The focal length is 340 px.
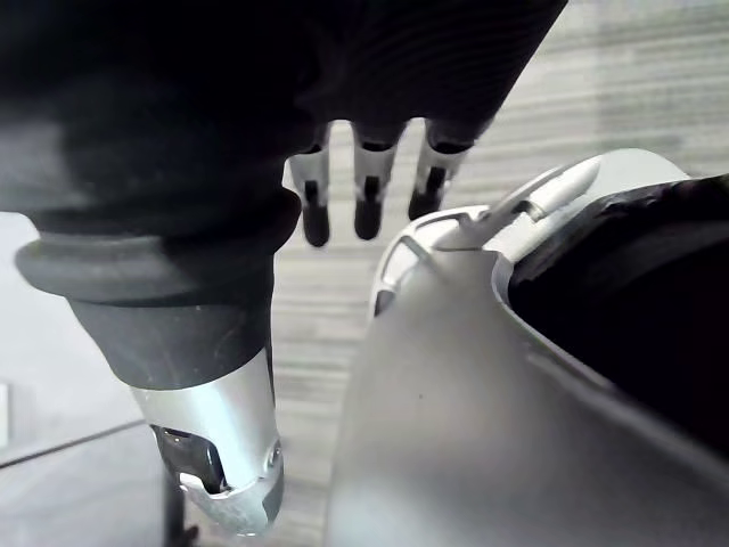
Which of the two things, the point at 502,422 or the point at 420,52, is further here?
the point at 502,422

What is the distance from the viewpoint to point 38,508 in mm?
490

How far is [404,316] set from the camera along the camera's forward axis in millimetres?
158

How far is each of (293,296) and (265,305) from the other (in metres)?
0.63

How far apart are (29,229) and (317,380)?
0.50m

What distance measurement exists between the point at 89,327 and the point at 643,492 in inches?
4.60

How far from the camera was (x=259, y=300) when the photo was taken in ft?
0.23

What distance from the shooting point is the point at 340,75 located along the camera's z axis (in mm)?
71

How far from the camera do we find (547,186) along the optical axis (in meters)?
0.17

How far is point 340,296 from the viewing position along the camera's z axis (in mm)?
659

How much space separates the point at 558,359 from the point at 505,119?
586 mm

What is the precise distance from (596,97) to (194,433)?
2.278 ft

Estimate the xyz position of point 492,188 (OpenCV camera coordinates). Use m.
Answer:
(0.230, -0.166, 0.574)

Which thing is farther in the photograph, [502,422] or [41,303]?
[41,303]

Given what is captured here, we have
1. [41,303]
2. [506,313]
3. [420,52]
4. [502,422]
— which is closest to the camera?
[420,52]

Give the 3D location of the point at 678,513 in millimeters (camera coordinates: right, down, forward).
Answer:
(66, 46, 68)

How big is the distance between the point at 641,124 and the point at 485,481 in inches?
25.36

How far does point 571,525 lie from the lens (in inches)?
2.99

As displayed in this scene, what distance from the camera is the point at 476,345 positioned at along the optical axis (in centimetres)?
12.2

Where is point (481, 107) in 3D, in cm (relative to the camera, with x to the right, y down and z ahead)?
(3.4, -4.8, 9.2)

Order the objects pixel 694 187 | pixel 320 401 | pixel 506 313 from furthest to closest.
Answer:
pixel 320 401
pixel 694 187
pixel 506 313

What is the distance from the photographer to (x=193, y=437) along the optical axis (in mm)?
71

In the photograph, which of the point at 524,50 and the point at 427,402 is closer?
the point at 524,50
